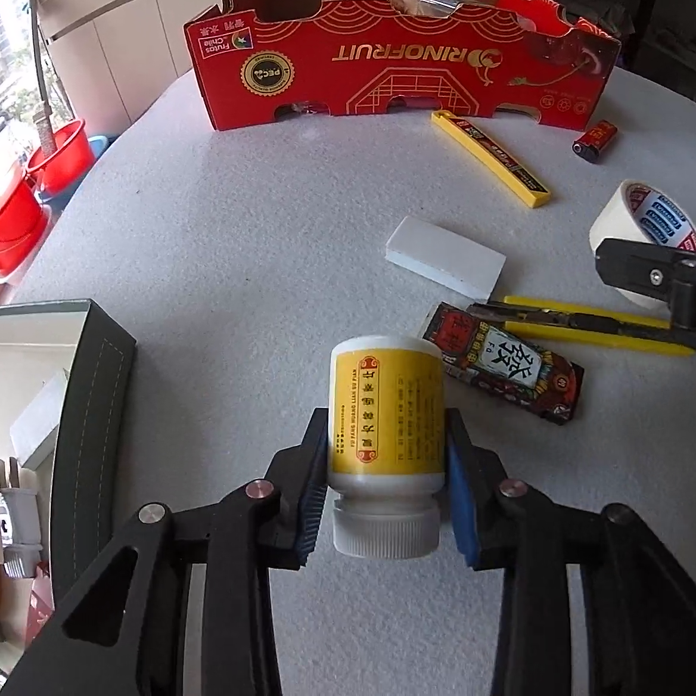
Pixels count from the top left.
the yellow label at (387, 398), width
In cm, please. ~3.1 cm
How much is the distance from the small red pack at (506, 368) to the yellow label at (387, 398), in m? ~0.055 m
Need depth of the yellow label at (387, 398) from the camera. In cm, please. ~9.5 cm
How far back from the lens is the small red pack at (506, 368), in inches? ~5.0 in
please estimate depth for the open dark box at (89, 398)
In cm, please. ~10.1 cm
